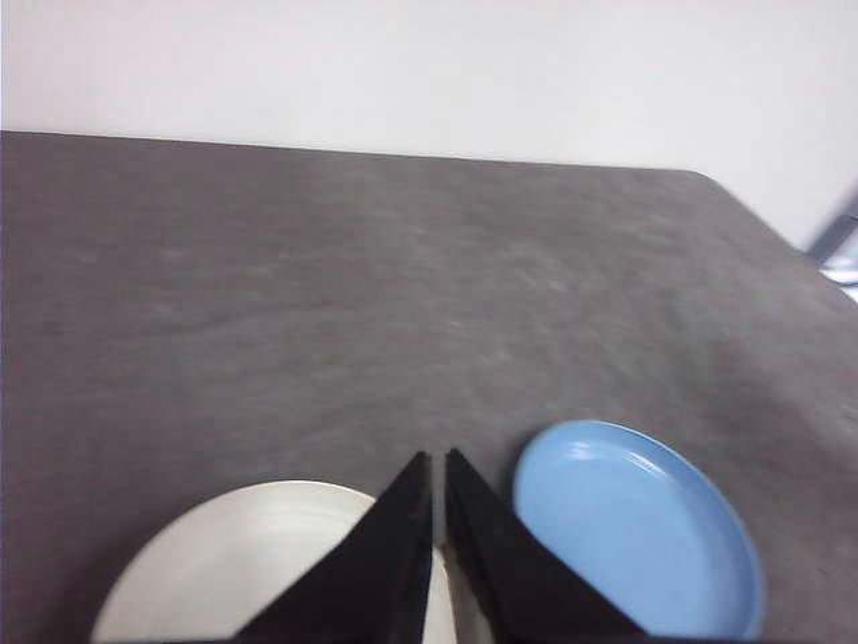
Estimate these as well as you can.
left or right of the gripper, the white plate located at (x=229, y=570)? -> Left.
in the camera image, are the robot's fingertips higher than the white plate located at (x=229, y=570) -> Yes.
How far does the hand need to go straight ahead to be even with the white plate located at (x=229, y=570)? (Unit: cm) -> 19.0 cm.
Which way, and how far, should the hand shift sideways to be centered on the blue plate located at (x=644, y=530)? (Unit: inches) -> Right 6.4 in.
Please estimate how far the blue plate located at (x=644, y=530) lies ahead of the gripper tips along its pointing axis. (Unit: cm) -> 29.2 cm.
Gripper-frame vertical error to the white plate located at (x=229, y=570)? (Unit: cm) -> Down 20.1 cm.
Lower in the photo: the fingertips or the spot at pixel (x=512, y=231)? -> The fingertips.
